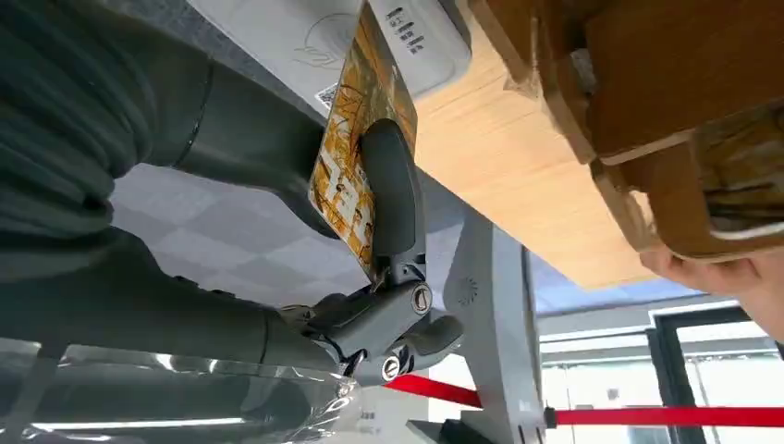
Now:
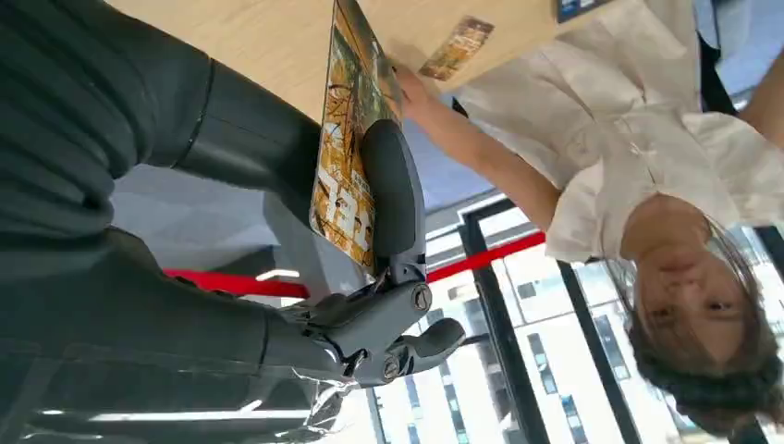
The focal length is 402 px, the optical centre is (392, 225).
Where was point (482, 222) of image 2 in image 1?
[681, 329]
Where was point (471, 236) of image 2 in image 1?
[663, 340]
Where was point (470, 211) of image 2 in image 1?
[666, 314]
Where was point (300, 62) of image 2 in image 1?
[597, 215]
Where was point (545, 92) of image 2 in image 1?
out of view
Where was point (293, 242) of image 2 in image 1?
[470, 337]
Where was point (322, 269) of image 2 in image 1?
[499, 380]
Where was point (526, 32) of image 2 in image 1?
out of view
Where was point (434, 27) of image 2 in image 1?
out of view
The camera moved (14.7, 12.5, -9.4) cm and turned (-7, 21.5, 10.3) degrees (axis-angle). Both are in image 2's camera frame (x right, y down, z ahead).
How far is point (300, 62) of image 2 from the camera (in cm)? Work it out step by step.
Same point in image 1: (597, 215)
Lens distortion: small
With the camera's turn undone = (597, 215) rotated by (7, -21.5, -10.3) degrees = (424, 148)
Parallax in x = 424 - 300 = 124 px
Pixels from centre = 424 - 392 = 32 px
Depth = (focal length × move right - pixels from centre × move ahead) / parallax = (402 × 14.7 - 32 × (-9.4)) / 124 = (5909.4 - (-300.8)) / 124 = 6210.2 / 124 = 50.1 cm
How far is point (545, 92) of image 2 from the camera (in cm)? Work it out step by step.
Same point in image 1: out of view, so can't triangulate
Estimated depth ≈ 74.5 cm
